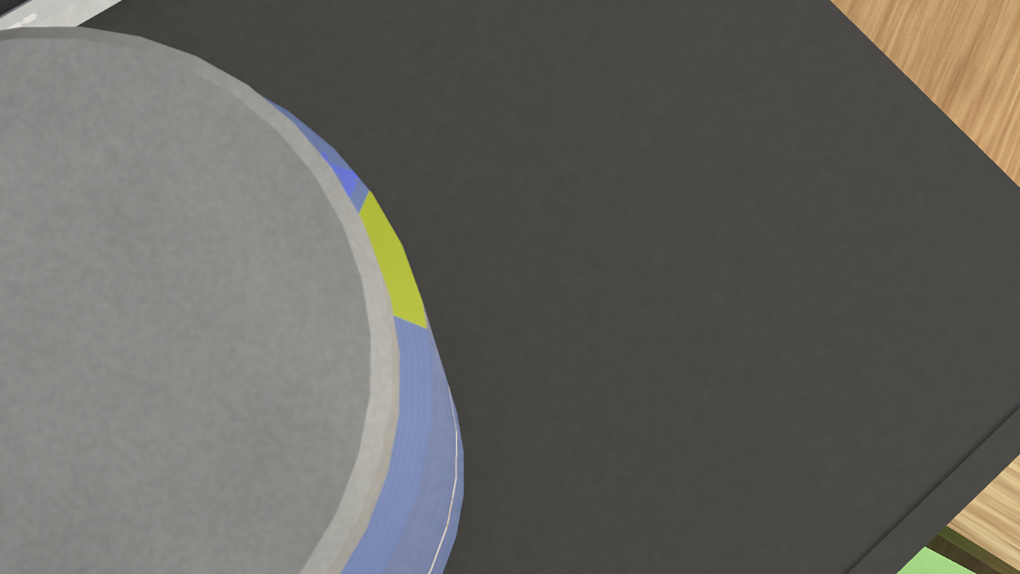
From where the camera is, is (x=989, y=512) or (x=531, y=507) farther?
(x=989, y=512)

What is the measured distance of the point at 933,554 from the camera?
0.561 meters

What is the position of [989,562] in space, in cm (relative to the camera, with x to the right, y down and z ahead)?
(15.8, 9.1, 58.9)

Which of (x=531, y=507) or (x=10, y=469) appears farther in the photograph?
(x=531, y=507)

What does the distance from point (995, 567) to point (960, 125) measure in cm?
15.3

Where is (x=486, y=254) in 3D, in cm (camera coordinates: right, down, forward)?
(-0.4, -0.6, 30.9)

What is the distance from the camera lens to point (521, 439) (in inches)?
11.91

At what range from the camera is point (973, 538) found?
574 mm

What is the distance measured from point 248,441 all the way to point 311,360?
0.033 ft

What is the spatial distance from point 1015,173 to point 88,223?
0.491 metres

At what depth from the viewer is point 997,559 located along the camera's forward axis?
1.890ft

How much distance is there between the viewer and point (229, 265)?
0.597ft

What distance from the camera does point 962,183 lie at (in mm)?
310

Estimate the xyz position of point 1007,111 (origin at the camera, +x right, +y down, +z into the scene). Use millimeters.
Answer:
(174, -62, 626)

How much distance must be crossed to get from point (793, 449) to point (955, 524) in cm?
29.4

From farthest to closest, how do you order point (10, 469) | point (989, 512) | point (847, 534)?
point (989, 512) → point (847, 534) → point (10, 469)

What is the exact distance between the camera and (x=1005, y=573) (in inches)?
23.21

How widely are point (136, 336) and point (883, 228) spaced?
6.49 inches

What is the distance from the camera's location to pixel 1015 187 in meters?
0.310

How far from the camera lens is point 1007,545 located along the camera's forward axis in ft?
1.882

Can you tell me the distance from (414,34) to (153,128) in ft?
0.447

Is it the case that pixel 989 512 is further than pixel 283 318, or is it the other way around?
pixel 989 512

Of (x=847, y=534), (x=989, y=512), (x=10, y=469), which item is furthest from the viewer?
(x=989, y=512)
